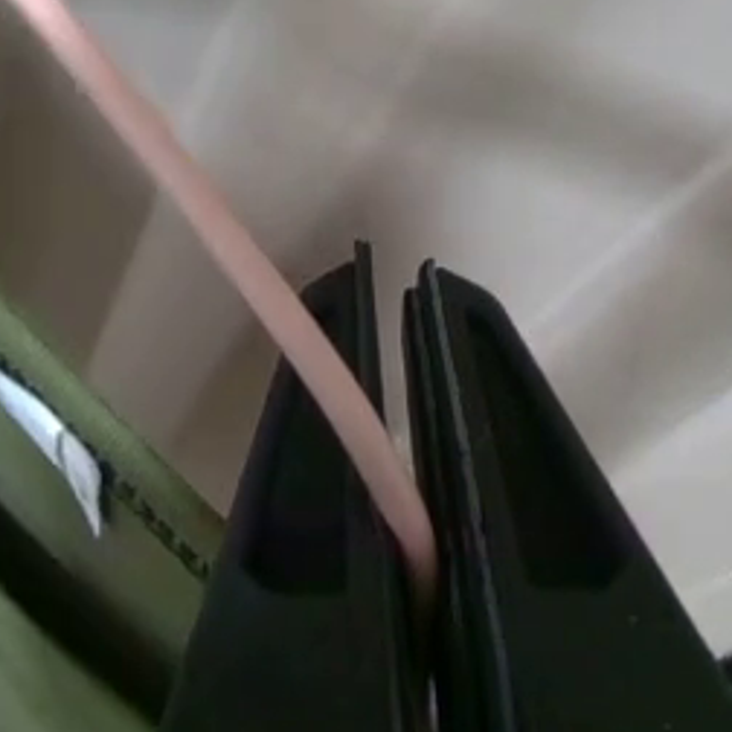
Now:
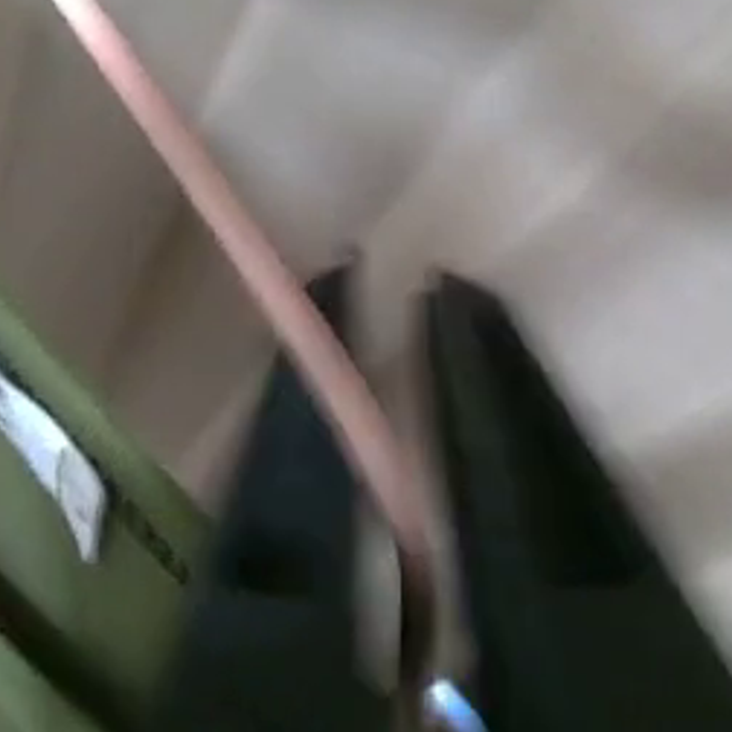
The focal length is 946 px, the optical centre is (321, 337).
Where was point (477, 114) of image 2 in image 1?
[247, 73]
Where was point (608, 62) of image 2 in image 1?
[354, 3]
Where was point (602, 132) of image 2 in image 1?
[369, 73]
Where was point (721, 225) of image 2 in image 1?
[508, 149]
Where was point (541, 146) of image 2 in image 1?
[316, 96]
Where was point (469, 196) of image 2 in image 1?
[263, 155]
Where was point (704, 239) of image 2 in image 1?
[496, 165]
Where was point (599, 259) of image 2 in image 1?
[405, 200]
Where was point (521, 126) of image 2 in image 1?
[291, 78]
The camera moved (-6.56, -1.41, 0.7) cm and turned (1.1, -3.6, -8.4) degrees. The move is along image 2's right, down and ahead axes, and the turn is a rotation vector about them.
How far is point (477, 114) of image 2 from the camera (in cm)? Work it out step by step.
Same point in image 1: (247, 73)
Lens distortion: small
Corrected for the turn = (247, 73) rotated by (-1.1, 3.6, 8.4) degrees = (344, 89)
Parallax in x = 344 - 477 = -133 px
Pixels from centre = 344 - 321 = 23 px
Depth = (focal length * move right - pixels from centre * move ahead) / parallax = (946 * (-6.56) - 23 * 0.7) / (-133) = (-6205.76 - 16.1) / (-133) = -6221.86 / (-133) = 46.8 cm
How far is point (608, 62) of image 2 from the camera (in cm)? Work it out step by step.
Same point in image 1: (354, 3)
Lens distortion: small
Corrected for the turn = (354, 3) rotated by (-1.1, 3.6, 8.4) degrees = (460, 34)
Parallax in x = 460 - 608 = -148 px
Pixels from centre = 460 - 321 = 139 px
Depth = (focal length * move right - pixels from centre * move ahead) / parallax = (946 * (-6.56) - 139 * 0.7) / (-148) = (-6205.76 - 97.3) / (-148) = -6303.06 / (-148) = 42.6 cm
